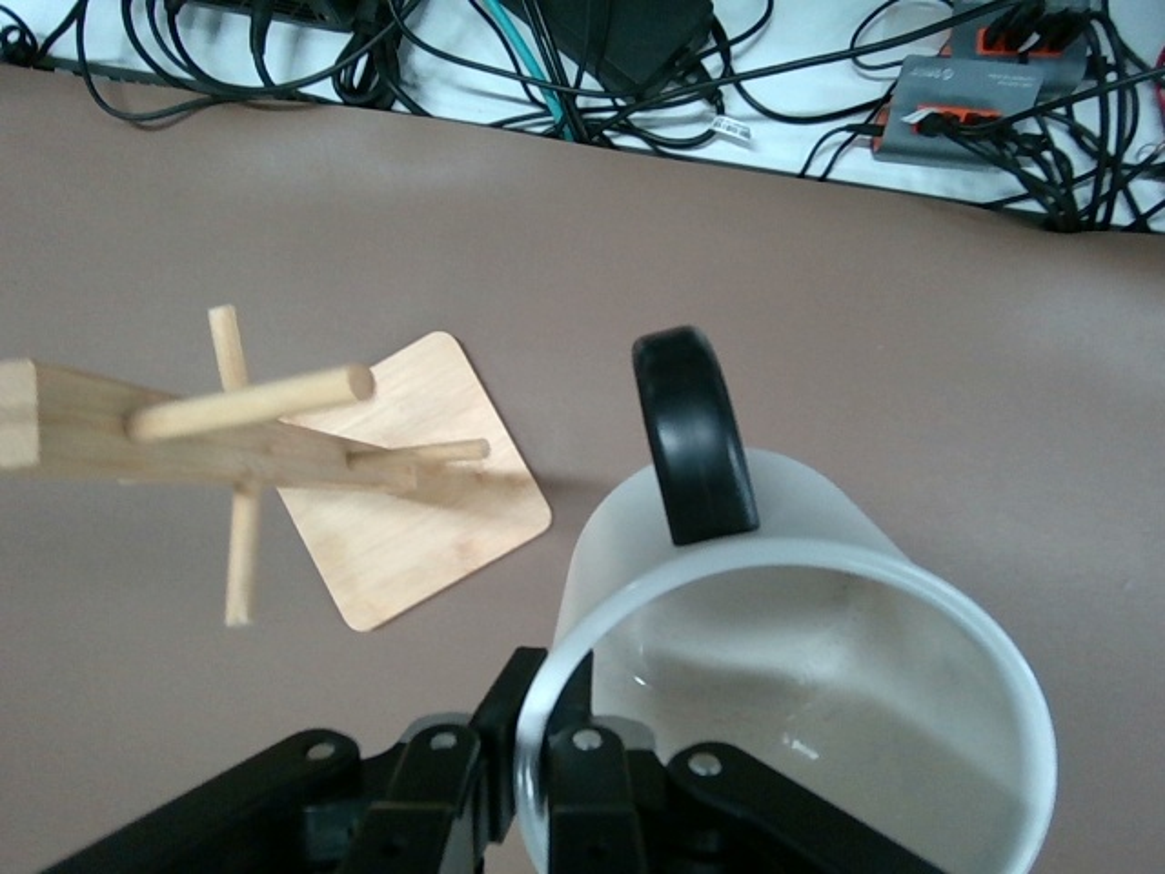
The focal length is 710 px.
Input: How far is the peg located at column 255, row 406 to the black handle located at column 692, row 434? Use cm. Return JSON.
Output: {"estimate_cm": 11.5}
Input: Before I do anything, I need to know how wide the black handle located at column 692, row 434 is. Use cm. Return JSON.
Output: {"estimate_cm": 1.5}
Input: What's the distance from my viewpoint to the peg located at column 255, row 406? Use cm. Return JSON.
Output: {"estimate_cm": 17.3}
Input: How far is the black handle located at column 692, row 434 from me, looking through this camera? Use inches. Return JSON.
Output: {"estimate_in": 4.6}
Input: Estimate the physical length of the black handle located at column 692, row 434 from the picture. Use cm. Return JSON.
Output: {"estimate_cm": 3.6}
